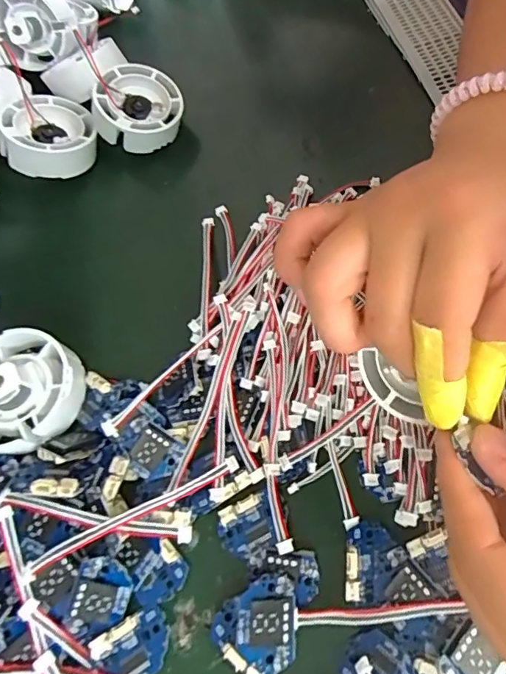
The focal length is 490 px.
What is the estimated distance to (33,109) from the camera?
307mm

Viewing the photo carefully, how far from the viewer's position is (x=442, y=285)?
141mm

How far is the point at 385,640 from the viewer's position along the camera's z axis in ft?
0.703

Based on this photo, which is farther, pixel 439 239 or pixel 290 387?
pixel 290 387

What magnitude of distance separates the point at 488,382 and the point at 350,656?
0.124 m

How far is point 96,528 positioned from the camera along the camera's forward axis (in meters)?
0.235

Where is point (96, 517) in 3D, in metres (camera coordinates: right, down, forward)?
(-0.060, 0.067, 0.238)

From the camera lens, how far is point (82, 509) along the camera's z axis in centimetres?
24.1

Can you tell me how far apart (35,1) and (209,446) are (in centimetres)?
31.1

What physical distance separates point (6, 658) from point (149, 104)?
28.4 centimetres

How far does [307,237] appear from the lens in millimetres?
176

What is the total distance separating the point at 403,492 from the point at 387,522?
0.015m

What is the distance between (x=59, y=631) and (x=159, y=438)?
0.250ft

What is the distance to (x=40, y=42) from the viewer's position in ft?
1.091

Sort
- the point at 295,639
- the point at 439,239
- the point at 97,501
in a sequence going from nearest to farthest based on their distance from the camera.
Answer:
the point at 439,239, the point at 295,639, the point at 97,501

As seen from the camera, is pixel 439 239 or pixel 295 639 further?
pixel 295 639

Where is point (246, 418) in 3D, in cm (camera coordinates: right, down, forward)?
(0.1, 3.3, 24.8)

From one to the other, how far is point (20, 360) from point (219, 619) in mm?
146

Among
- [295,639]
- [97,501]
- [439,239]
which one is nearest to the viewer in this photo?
[439,239]

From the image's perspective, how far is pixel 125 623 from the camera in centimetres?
23.7

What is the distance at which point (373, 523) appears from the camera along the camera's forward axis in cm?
22.8

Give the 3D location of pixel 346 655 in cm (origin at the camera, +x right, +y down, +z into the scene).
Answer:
(4.1, 11.7, 21.9)
